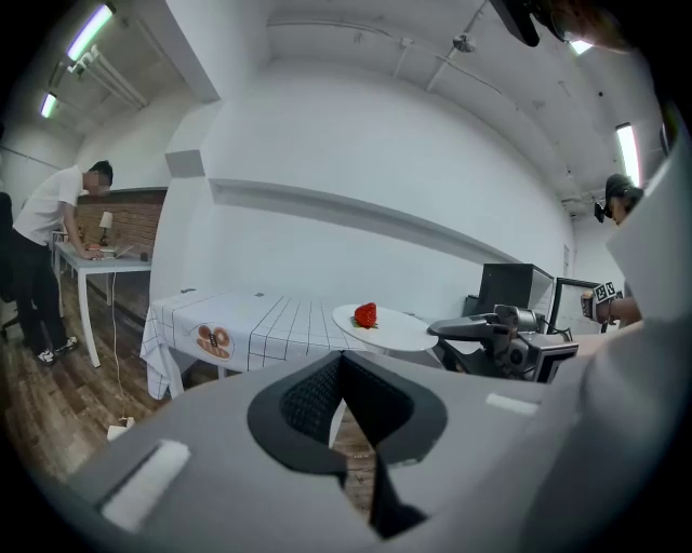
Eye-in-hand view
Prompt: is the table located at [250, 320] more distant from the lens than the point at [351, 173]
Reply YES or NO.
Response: NO

